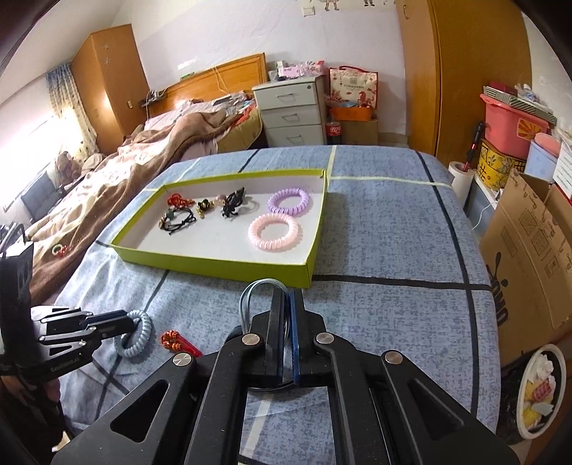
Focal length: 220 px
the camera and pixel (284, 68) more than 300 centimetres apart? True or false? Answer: false
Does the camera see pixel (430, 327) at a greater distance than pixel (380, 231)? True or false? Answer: false
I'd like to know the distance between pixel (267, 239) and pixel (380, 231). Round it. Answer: ~12 centimetres
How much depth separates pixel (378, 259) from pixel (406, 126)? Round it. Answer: ~116 centimetres
